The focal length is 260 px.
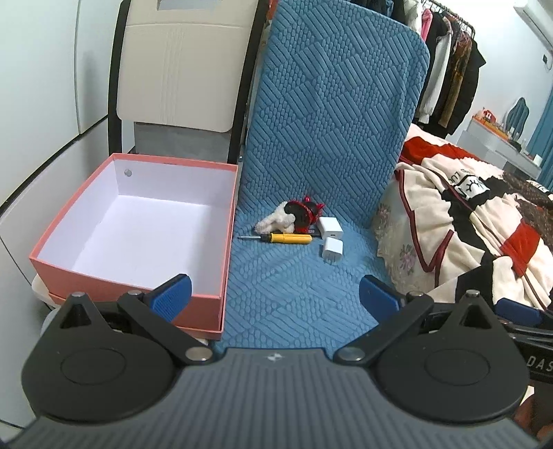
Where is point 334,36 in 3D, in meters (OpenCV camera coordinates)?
(0.121, -0.380, 0.442)

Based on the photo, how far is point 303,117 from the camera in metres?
0.542

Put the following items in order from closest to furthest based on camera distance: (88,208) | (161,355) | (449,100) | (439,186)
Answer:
(161,355) → (88,208) → (439,186) → (449,100)

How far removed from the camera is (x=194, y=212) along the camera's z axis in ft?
1.978

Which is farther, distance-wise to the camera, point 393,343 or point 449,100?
point 449,100

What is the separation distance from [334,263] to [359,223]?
185 mm

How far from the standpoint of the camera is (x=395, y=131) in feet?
1.810

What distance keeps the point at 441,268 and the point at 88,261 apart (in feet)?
2.257

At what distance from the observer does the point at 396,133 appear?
0.554m

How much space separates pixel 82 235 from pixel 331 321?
1.746 ft

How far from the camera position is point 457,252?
1.307 feet

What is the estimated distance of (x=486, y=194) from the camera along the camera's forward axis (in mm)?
539

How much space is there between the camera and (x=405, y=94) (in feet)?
1.648

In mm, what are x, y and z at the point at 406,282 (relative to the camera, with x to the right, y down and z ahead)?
(281, 143, 499)

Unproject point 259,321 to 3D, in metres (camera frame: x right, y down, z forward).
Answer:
(-0.031, 0.181, 0.425)

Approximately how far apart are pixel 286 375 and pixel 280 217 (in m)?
0.549

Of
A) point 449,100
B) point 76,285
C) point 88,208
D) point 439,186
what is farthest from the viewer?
point 449,100

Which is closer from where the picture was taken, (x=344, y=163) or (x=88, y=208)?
(x=88, y=208)

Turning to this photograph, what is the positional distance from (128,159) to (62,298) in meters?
0.362

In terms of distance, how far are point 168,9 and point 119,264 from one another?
0.560 meters

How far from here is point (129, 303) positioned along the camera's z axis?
3.15 inches

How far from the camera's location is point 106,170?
504 mm

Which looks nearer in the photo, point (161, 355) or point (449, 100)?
point (161, 355)
